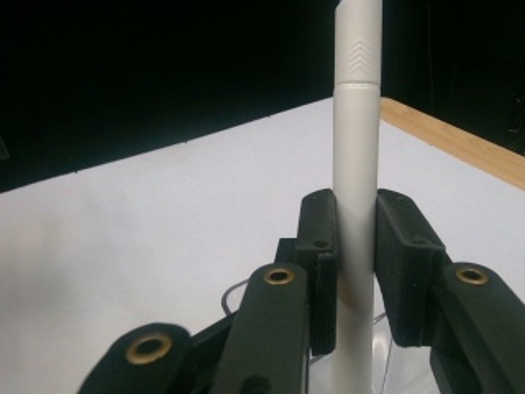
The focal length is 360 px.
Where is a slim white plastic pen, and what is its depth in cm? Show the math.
Pixel: (355, 164)
Opposite edges: (334, 196), (374, 197)
Apparent size = √((374 - 334)² + (197 - 196)²) = 40 px
True size ≈ 1.0 cm
Depth = focal length × true size / apparent size = 360 × 1.0 / 40 = 9.0 cm
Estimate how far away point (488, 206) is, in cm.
35.4
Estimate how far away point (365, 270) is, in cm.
9.8
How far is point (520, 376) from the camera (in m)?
0.046
